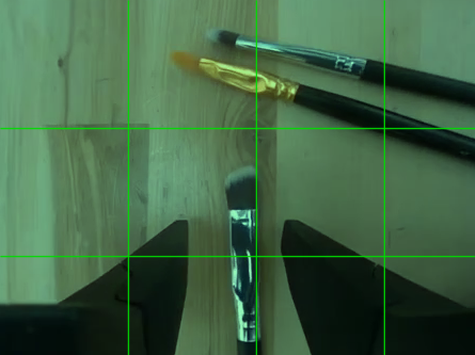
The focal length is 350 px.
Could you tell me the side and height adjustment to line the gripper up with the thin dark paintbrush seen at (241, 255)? 0.0 inches to the left / 0.3 inches down
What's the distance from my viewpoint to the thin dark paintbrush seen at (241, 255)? about 4.3 inches
